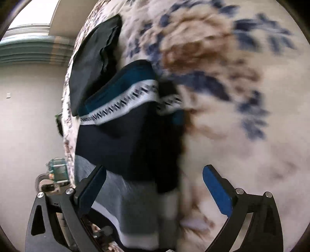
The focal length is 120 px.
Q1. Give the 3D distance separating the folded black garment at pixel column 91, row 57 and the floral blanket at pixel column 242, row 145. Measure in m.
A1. 0.379 meters

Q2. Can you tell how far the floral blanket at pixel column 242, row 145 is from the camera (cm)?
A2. 8.5 centimeters

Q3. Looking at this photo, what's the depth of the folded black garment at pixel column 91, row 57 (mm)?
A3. 254 millimeters

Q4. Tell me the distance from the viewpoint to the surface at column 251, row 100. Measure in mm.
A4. 77 millimeters

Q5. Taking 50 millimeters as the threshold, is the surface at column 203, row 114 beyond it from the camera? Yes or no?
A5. yes

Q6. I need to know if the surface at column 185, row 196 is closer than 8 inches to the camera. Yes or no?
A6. yes

